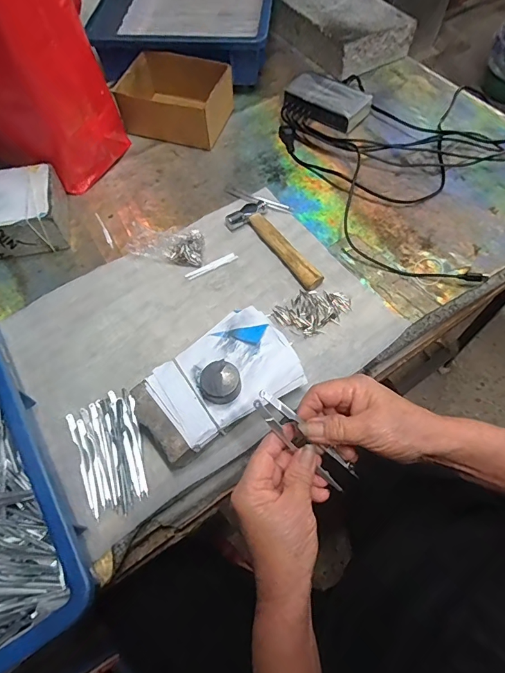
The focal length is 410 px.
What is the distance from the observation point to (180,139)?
2.050 feet

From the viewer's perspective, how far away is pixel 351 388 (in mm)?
324

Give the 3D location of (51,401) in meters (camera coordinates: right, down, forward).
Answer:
(-0.220, 0.071, 0.446)

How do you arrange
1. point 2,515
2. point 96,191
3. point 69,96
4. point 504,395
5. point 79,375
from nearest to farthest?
1. point 2,515
2. point 79,375
3. point 69,96
4. point 96,191
5. point 504,395

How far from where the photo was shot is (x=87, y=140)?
0.563m

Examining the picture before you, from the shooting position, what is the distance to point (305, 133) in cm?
61.5

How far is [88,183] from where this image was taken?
0.599 meters

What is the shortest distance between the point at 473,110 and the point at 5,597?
2.845ft

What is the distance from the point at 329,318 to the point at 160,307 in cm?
20.7

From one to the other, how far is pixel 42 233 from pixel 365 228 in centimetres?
41.9

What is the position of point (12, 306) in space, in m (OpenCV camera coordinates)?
(-0.294, -0.037, 0.499)

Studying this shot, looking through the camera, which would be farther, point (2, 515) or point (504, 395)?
point (504, 395)

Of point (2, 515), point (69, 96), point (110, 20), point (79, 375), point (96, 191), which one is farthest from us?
point (110, 20)

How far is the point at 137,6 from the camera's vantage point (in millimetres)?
775

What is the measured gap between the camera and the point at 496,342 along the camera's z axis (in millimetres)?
1027

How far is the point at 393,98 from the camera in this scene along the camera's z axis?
2.261ft

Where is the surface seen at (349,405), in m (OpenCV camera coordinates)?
(0.077, 0.055, 0.324)

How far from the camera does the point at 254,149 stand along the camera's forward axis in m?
0.624

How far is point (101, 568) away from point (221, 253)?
0.373 m

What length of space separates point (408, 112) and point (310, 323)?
43.2 cm

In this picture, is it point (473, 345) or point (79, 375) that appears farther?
point (473, 345)

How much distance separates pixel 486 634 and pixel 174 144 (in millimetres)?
663

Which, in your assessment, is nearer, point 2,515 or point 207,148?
point 2,515
